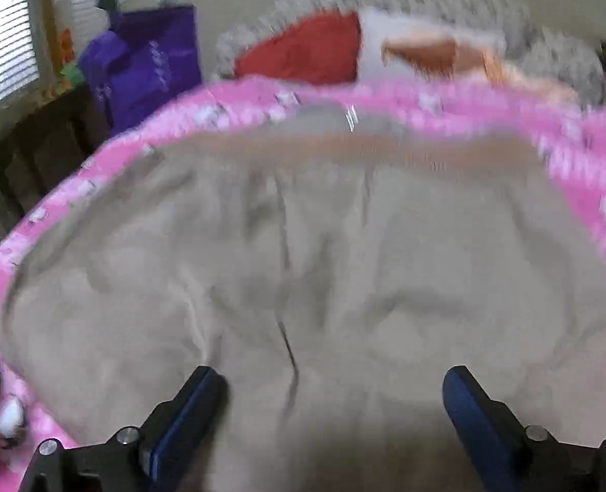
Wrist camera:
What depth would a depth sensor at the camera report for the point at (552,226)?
Roughly 148 mm
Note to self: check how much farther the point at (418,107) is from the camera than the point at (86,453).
Roughly 260 mm
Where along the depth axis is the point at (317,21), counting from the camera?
Roughly 754 mm
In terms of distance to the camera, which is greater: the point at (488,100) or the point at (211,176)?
The point at (488,100)
